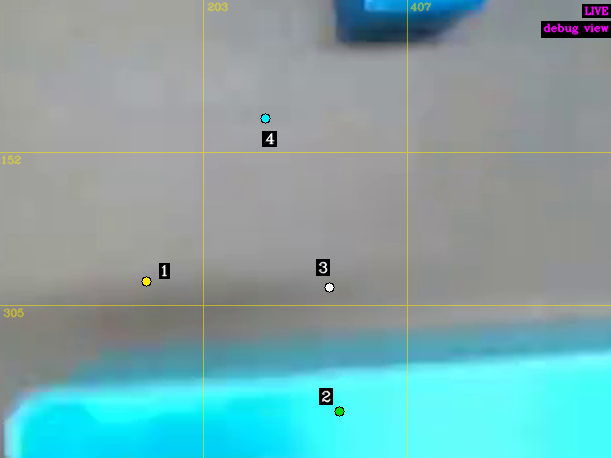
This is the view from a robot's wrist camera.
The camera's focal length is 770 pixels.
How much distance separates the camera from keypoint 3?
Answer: 346 mm.
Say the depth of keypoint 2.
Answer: 348 mm.
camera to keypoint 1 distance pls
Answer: 334 mm.
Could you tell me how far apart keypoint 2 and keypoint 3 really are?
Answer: 57 mm.
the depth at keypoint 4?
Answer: 339 mm.
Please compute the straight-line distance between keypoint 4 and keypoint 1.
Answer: 88 mm.
